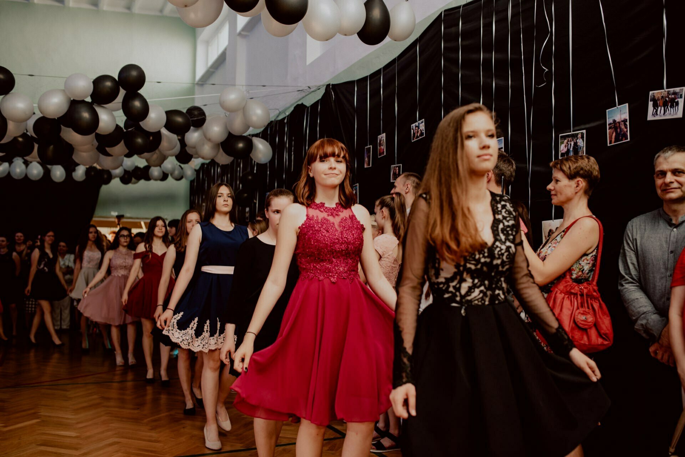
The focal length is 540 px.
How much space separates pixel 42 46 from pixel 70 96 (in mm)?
8396

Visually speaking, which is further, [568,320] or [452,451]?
[568,320]

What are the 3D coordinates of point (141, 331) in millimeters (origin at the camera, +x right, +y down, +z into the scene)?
(-3097, 1597, 8344)

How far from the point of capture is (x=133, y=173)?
10.9m

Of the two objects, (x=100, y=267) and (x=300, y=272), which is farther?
(x=100, y=267)

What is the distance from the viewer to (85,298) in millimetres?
6617

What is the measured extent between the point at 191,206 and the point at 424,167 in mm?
10418

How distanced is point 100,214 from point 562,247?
1382 cm

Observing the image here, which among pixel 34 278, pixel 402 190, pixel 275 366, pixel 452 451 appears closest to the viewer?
pixel 452 451

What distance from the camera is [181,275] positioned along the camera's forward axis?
3.76m

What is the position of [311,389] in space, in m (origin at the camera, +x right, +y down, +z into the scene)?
(-0.12, 0.62, 2.09)

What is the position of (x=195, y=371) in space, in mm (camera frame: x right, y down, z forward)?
(-1264, 1226, 4645)

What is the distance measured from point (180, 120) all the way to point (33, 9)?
28.9 ft

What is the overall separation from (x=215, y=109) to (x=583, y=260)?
36.7ft

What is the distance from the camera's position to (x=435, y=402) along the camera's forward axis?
1510 millimetres

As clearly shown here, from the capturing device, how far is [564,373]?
1609 mm

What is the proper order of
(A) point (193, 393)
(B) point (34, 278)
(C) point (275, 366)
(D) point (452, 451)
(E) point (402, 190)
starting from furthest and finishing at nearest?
(B) point (34, 278) > (A) point (193, 393) > (E) point (402, 190) > (C) point (275, 366) > (D) point (452, 451)

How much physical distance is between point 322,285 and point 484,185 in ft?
2.80

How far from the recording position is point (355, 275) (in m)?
2.34

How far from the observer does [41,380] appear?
5.38 m

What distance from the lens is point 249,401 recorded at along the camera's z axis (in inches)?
84.7

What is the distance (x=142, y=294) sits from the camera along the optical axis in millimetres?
5891

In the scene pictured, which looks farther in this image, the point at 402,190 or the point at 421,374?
the point at 402,190
